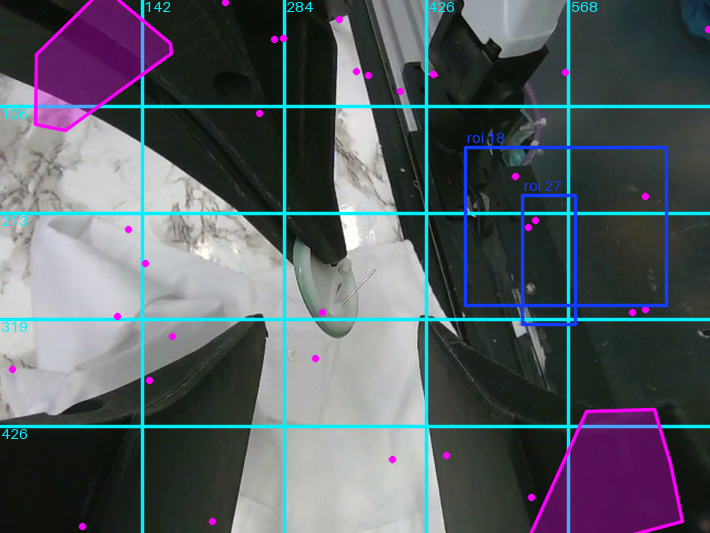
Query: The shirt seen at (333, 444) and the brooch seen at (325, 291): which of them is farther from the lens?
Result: the shirt
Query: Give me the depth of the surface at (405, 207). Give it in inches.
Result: 17.8 in
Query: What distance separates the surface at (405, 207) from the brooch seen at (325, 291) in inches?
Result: 12.4 in
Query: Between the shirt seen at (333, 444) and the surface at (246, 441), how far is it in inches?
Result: 9.4 in
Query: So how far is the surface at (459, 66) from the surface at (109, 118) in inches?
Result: 12.5 in
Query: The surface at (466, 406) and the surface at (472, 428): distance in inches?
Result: 0.2 in
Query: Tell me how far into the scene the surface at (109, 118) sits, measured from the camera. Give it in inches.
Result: 4.0 in
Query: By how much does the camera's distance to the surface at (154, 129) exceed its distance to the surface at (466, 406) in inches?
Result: 0.9 in
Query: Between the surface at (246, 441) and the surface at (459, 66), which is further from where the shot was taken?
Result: the surface at (459, 66)
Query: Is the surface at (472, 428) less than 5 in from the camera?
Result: yes
